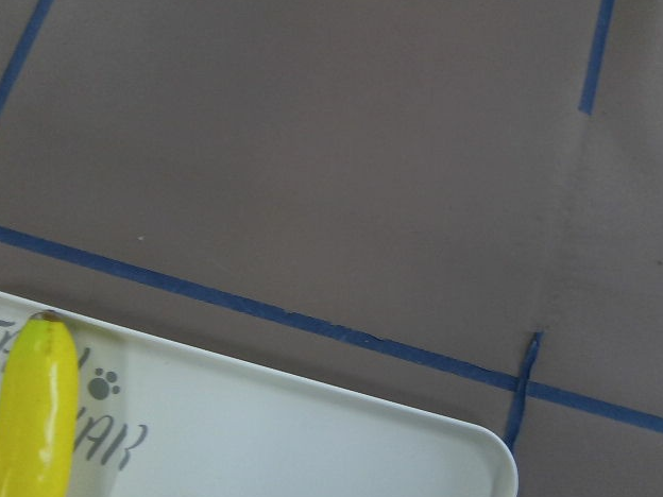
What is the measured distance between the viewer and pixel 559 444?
326 mm

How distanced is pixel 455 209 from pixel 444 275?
0.157 feet

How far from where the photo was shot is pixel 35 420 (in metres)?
0.273

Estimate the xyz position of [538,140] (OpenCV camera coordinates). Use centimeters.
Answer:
(15.1, -7.9, 36.2)

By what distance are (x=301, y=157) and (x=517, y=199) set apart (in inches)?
6.20

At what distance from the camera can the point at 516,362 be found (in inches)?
13.13

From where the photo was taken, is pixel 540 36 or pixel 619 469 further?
pixel 540 36

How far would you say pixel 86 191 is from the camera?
33.6cm

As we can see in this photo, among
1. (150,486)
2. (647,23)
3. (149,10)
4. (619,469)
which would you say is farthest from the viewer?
(647,23)

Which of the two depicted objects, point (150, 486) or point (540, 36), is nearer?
point (150, 486)

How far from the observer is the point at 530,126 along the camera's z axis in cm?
36.4

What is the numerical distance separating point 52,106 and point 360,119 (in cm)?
21.6

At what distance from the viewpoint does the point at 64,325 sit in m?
0.316

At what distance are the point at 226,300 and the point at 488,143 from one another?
0.216m

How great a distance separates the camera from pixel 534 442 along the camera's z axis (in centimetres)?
32.5

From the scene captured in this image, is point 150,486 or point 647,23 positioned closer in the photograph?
point 150,486

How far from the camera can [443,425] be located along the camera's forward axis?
0.317 meters

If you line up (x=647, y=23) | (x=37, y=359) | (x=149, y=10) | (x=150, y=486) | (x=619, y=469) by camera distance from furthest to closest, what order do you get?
(x=647, y=23)
(x=149, y=10)
(x=619, y=469)
(x=150, y=486)
(x=37, y=359)

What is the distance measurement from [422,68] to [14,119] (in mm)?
291

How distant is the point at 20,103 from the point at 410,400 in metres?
0.336

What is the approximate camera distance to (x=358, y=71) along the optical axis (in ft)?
1.190

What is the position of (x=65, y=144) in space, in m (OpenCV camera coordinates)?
(-0.183, -0.071, 0.340)

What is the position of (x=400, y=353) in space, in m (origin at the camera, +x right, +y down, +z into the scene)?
(0.046, 0.070, 0.330)
